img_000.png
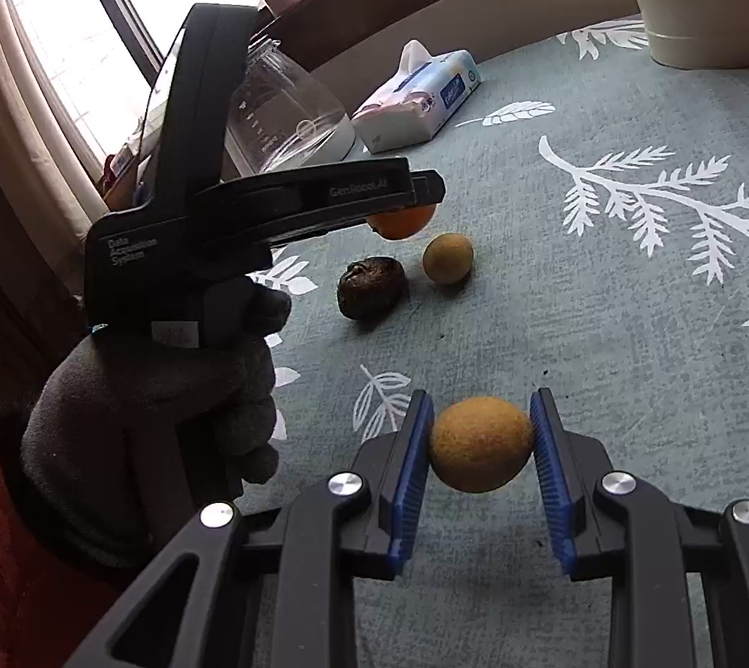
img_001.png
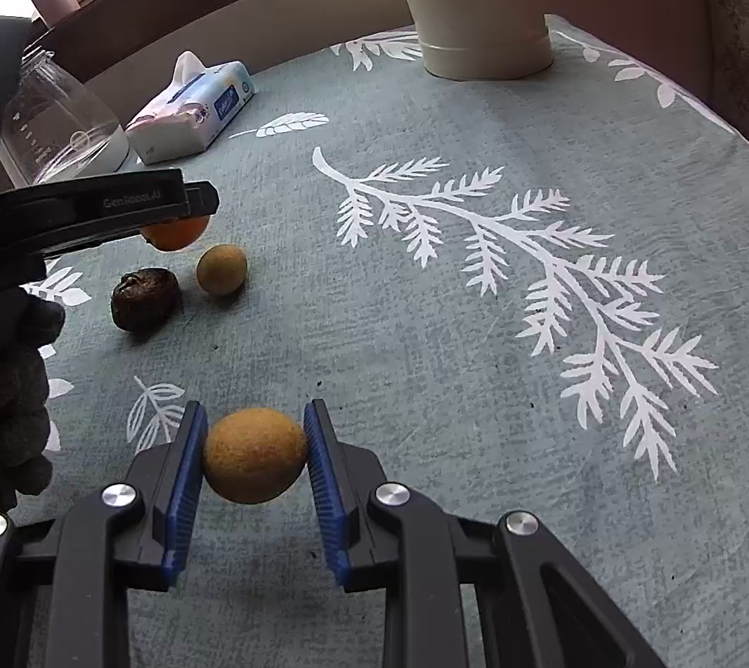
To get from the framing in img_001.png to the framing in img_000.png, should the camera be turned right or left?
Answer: Left
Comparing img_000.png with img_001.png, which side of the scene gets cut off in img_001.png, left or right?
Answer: Left
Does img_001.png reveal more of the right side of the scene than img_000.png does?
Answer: Yes
